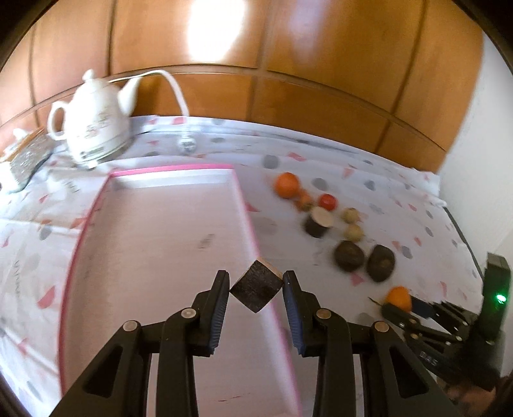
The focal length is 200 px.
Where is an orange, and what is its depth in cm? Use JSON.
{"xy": [287, 183], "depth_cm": 27.8}
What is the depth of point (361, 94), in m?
0.369
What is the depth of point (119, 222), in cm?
20.4
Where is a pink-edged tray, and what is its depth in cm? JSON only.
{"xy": [159, 232], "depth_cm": 20.7}
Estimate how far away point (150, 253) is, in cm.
18.7
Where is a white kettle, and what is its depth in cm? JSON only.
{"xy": [105, 135], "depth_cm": 26.3}
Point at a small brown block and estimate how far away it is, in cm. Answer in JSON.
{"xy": [260, 283], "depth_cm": 11.1}
